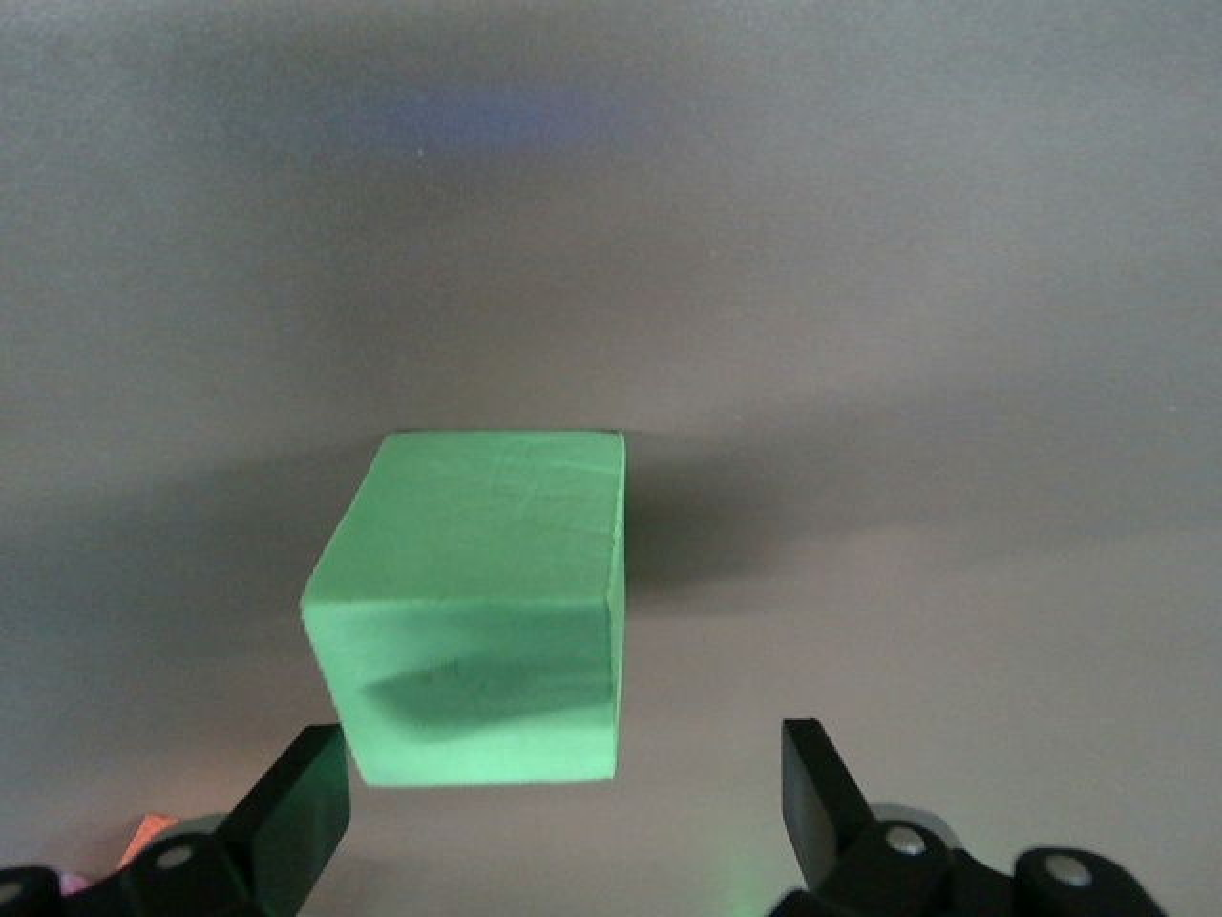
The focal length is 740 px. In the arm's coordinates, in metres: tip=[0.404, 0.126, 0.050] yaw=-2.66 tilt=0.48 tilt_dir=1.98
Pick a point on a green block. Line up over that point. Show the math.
Green block: at (464, 597)
Where the gripper would land: (567, 730)
Gap right in the image ≈ -0.016 m
Gap up in the image ≈ 0.045 m
Image right, in the arm's axes = (cos(yaw), sin(yaw)) = (cos(-2.66), sin(-2.66)) = (-0.886, -0.463)
Image up, in the arm's axes = (-sin(yaw), cos(yaw)) = (0.463, -0.886)
Move = gap right · image right + gap up · image up = -0.016 · (-0.886, -0.463) + 0.045 · (0.463, -0.886) = (0.035, -0.032) m
Target = tip + move = (0.404, 0.126) + (0.035, -0.032) = (0.439, 0.094) m
Distance to move = √(0.035² + (-0.032)²) = 0.047 m
Already lined up (within 0.02 m)? 0.047 ≥ 0.02, so no
